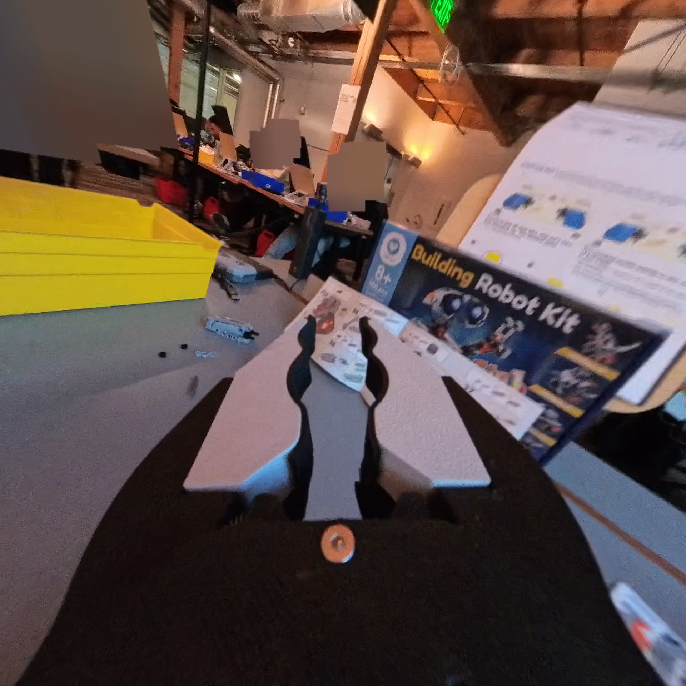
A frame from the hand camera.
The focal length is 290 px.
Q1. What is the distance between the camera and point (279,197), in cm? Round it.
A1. 243 centimetres

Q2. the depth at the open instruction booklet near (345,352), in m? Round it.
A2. 0.41 metres

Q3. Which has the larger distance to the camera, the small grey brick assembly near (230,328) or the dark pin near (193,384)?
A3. the small grey brick assembly

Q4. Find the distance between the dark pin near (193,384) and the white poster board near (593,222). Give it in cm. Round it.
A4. 53 centimetres

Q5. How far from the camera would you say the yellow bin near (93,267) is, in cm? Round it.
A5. 35 centimetres

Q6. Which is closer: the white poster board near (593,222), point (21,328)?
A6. point (21,328)

